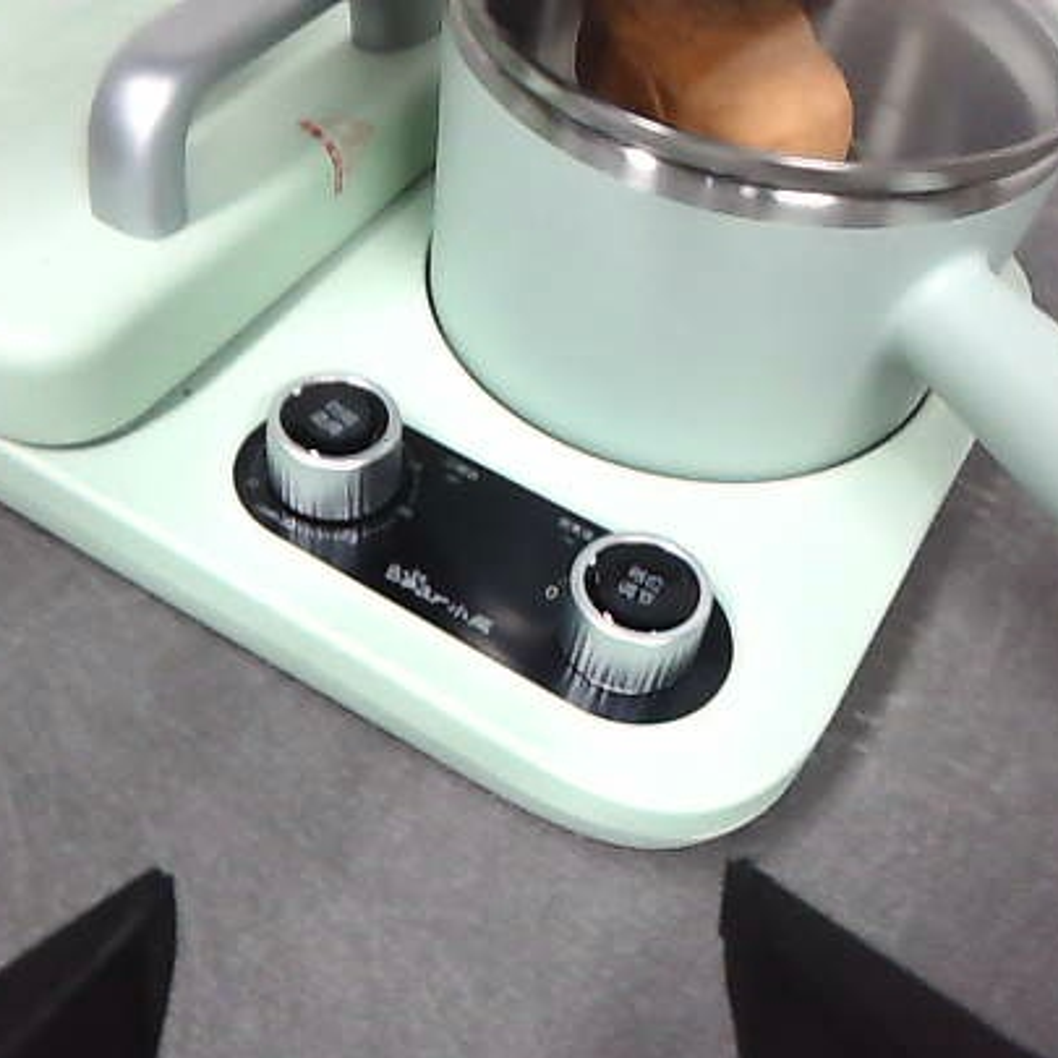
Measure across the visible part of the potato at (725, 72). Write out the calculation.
Physical span ≈ 6.9 cm
Opposite edges: (579, 59), (844, 83)
Span in the image = sqrt((844 - 579)^2 + (83 - 59)^2) = 266 px
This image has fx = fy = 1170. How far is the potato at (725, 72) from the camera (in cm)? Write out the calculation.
Distance = focal length * physical span / span in the image = 1170 * 6.9 / 266 = 30.3 cm
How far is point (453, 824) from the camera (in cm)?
30.8
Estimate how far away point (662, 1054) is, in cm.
27.9
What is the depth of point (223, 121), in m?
0.314
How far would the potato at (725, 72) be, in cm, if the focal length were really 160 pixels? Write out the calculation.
Distance = focal length * physical span / span in the image = 160 * 6.9 / 266 = 4.2 cm
